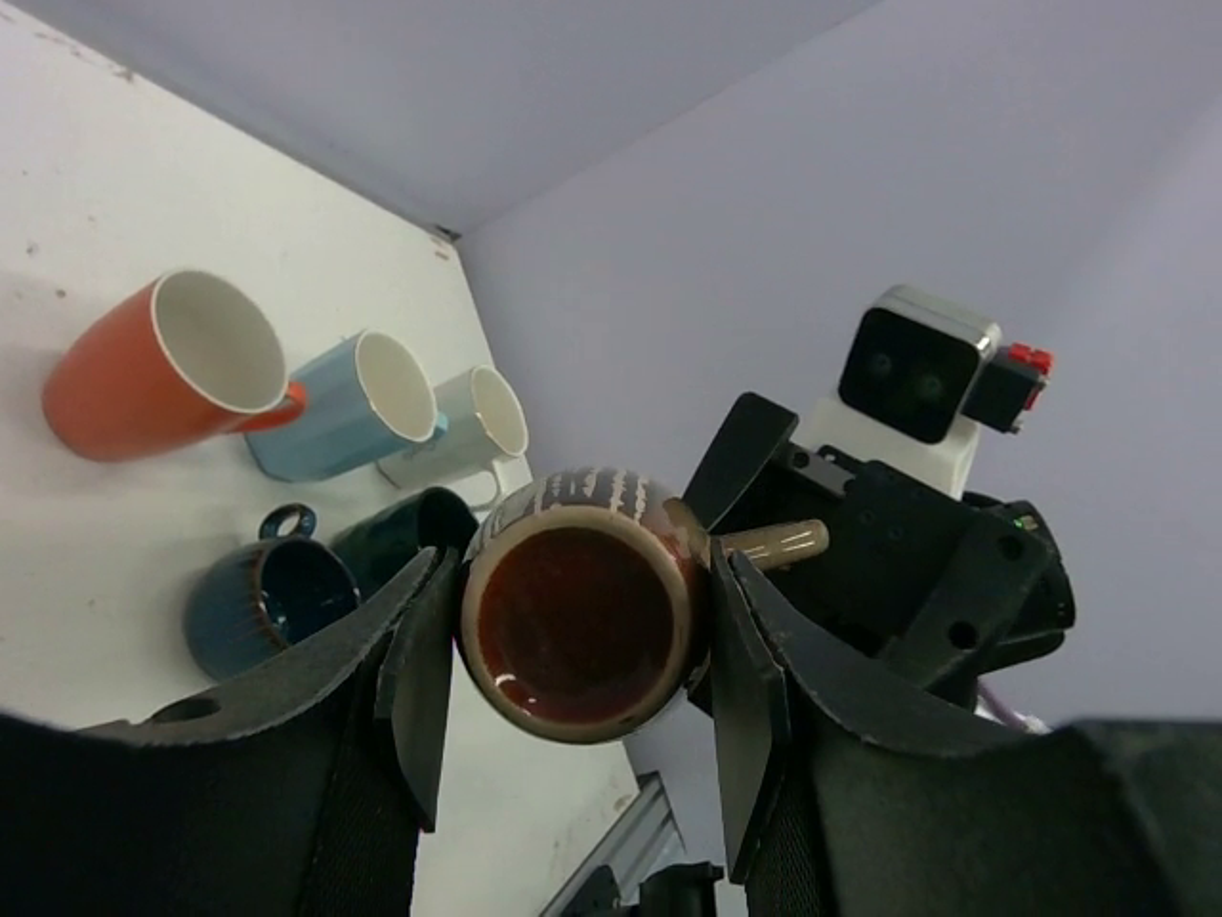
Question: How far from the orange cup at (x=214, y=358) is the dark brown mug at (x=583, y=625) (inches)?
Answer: Best guess: 14.5in.

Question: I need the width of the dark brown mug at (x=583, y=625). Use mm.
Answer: Best guess: 42mm.

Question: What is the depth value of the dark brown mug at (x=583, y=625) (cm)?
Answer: Its depth is about 13.2cm.

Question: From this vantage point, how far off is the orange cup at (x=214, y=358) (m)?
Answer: I'd estimate 0.412m.

